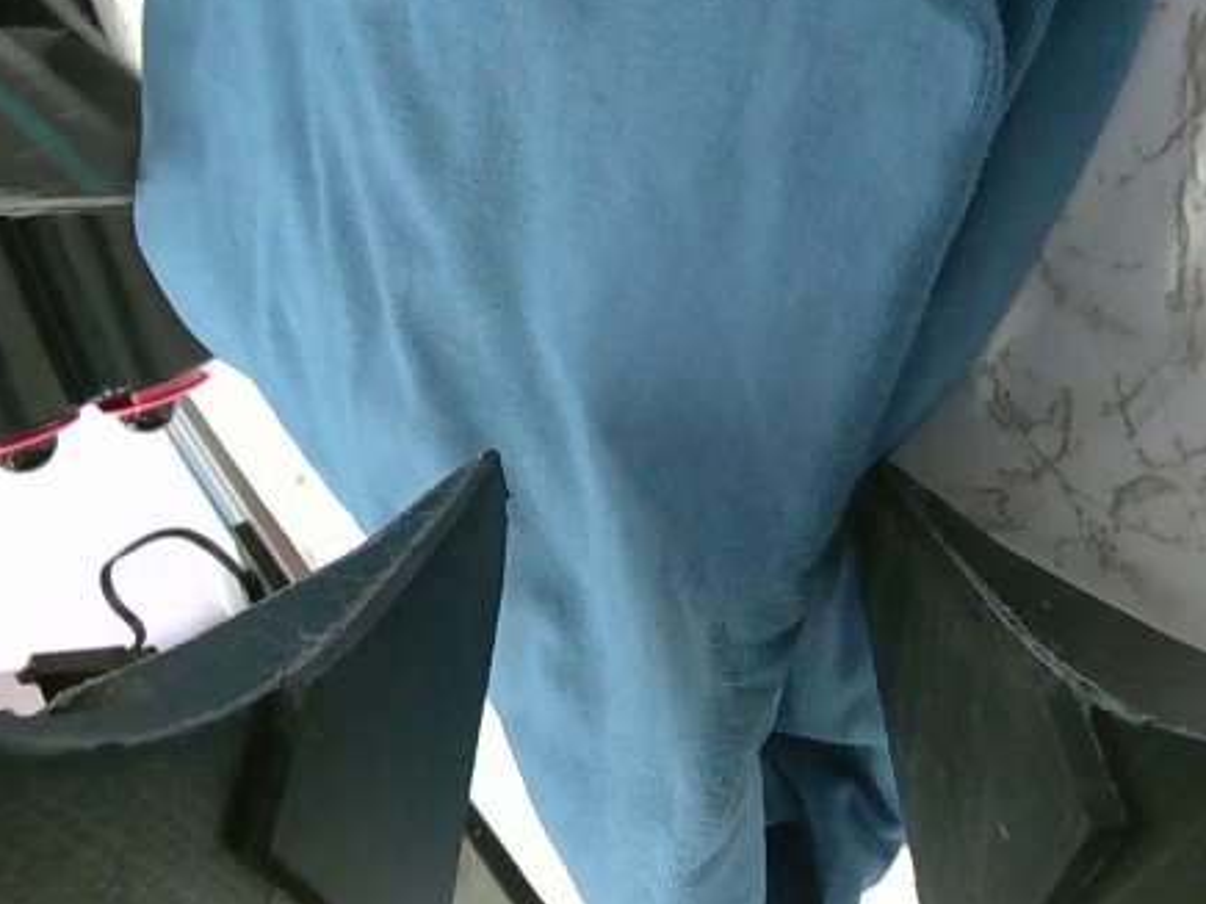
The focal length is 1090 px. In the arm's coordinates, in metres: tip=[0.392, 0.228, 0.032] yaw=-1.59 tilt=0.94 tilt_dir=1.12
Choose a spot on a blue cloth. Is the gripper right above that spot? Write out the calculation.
Blue cloth: pixel (640, 42)
Spot straight below the gripper: (680, 488)
Error right in the picture ≈ -0.007 m
Error up in the picture ≈ 0.060 m
Picture right, in the arm's axes = (cos(yaw), sin(yaw)) = (cos(-1.59), sin(-1.59)) = (-0.019, -1.000)
Picture up, in the arm's axes = (-sin(yaw), cos(yaw)) = (1.000, -0.019)
Move = error right * picture right + error up * picture up = -0.007 * (-0.019, -1.000) + 0.060 * (1.000, -0.019) = (0.060, 0.006) m
New position = tip + move = (0.392, 0.228) + (0.060, 0.006) = (0.452, 0.234) m
Length of the move = sqrt(0.060^2 + 0.006^2) = 0.060 m
Lined up (within 0.02 m)? 0.060 >= 0.02, so no
